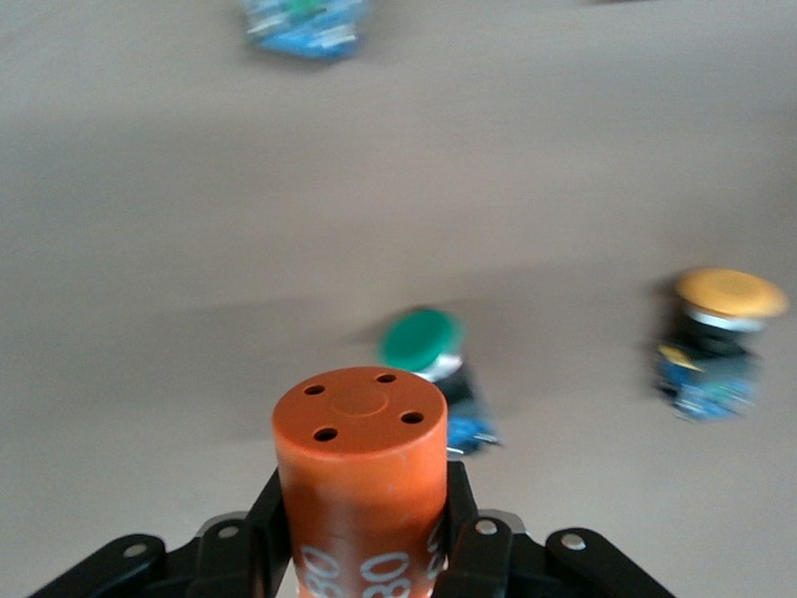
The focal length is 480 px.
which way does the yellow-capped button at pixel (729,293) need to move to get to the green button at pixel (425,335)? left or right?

left

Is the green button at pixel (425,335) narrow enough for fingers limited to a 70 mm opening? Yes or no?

Yes.

